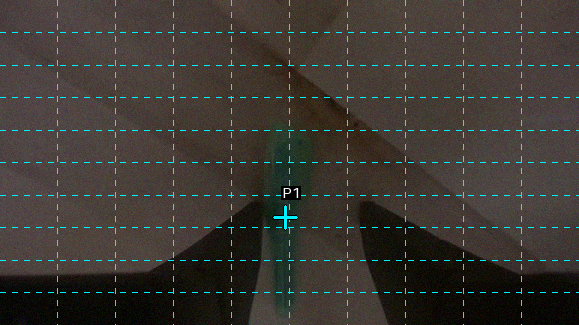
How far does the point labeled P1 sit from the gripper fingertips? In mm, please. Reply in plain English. 11 mm in a straight line.
